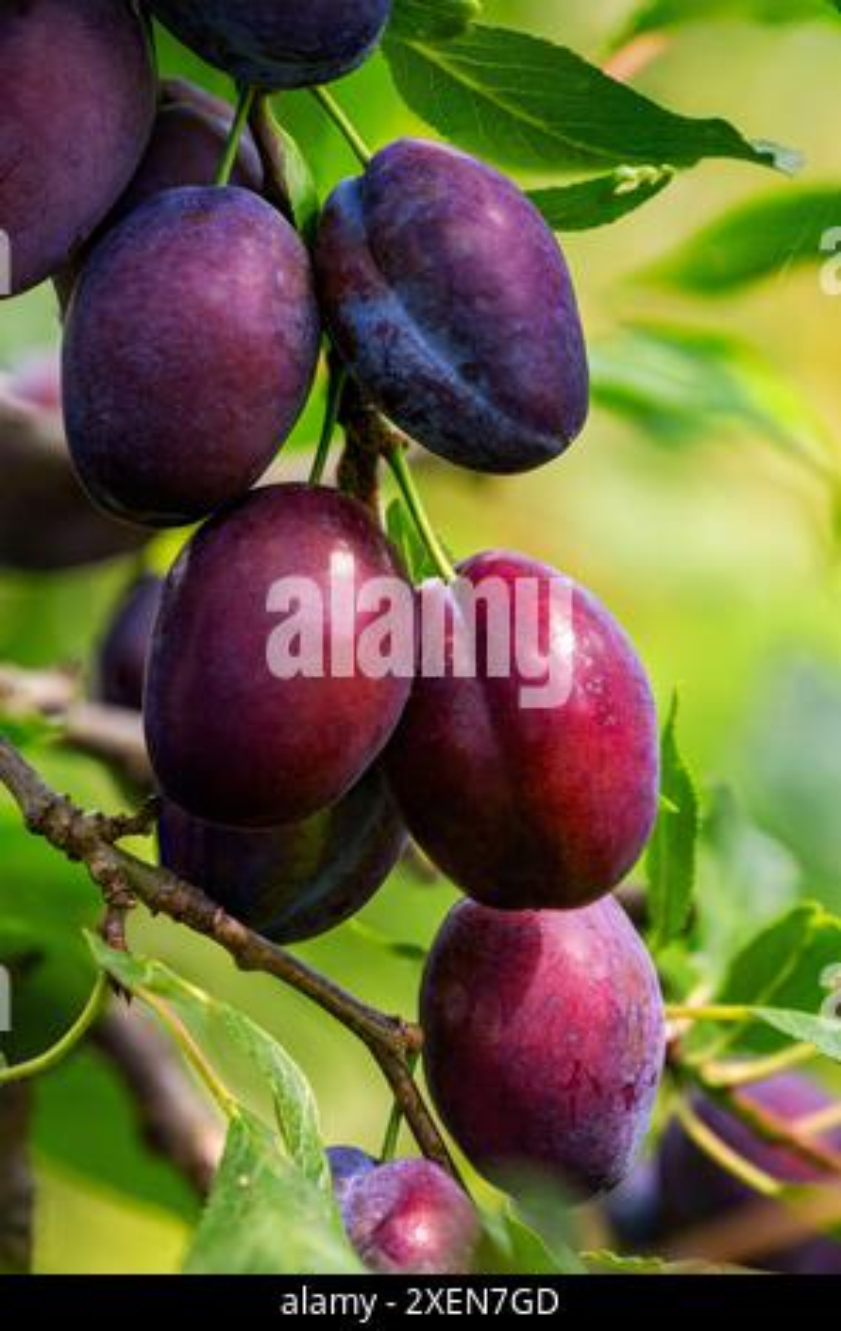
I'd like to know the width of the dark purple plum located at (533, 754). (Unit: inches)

1.3 inches

